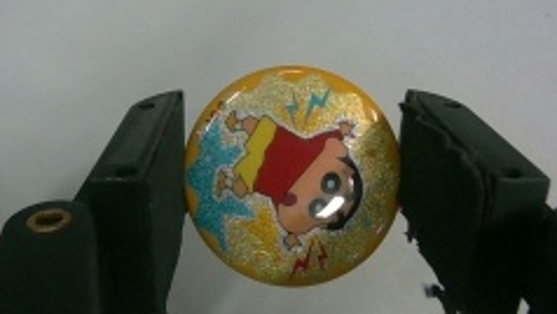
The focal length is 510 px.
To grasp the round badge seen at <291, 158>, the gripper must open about 3.8 cm.
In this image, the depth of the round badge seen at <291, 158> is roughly 8.9 cm.
